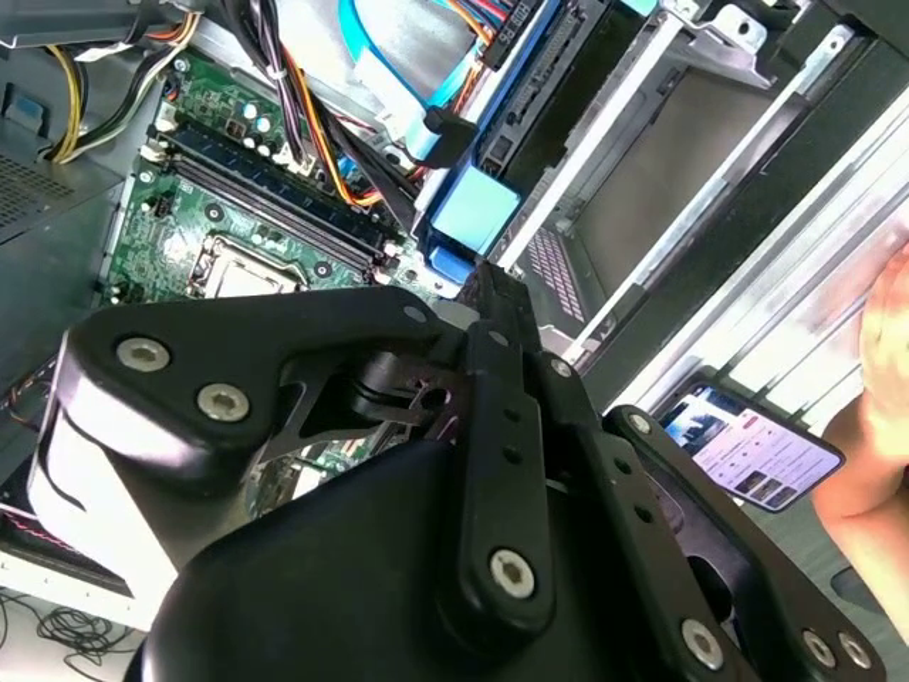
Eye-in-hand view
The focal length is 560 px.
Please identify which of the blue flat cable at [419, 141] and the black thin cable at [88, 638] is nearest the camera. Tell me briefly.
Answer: The blue flat cable is closer.
